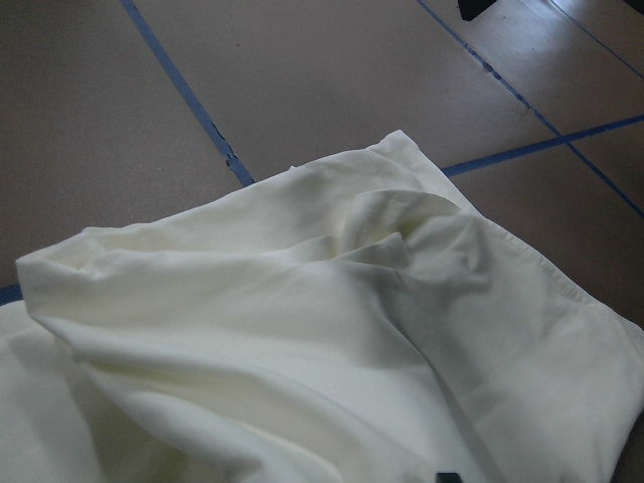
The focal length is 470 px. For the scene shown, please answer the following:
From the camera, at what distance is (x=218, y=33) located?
0.416 meters

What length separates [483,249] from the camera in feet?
1.149

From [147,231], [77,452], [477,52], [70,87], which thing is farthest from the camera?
[477,52]

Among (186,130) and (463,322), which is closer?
(463,322)

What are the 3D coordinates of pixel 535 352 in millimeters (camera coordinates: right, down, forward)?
(139, 71, 305)

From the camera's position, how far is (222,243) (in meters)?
0.265

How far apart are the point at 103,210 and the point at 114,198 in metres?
0.011

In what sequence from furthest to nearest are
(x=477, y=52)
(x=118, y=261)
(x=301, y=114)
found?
(x=477, y=52) → (x=301, y=114) → (x=118, y=261)

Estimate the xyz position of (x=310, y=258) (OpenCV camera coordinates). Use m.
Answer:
(-0.007, 0.008, 0.276)

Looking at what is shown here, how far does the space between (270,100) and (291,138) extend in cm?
4.6

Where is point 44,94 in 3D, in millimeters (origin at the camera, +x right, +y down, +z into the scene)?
(-179, -97, 301)

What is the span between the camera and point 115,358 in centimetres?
19.0

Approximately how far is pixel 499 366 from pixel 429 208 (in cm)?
11.7

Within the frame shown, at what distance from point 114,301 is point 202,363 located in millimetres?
52

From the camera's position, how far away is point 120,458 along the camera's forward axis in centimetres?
19.0

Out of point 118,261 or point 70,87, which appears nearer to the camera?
point 118,261

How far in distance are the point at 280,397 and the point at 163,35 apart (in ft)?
1.062

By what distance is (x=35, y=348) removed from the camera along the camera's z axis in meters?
0.198

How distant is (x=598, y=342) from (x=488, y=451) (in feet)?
0.468

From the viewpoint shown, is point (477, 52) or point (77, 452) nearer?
point (77, 452)

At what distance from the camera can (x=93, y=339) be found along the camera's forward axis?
0.628 feet

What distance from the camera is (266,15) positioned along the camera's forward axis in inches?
18.33

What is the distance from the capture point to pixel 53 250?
0.716ft
